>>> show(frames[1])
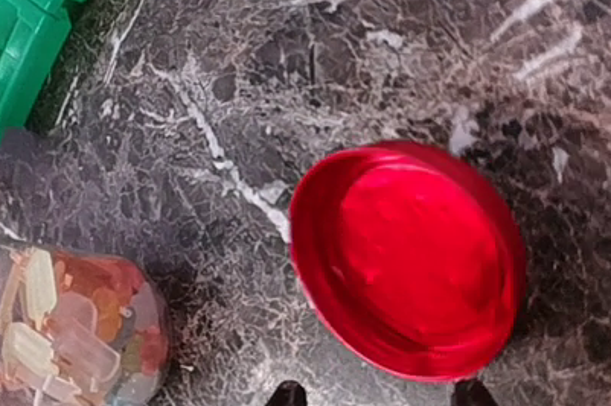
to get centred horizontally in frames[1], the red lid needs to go left.
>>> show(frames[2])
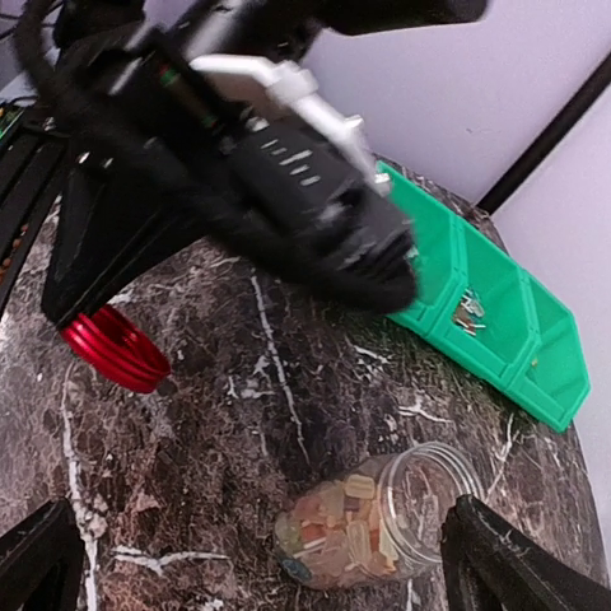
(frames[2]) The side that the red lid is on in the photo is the left.
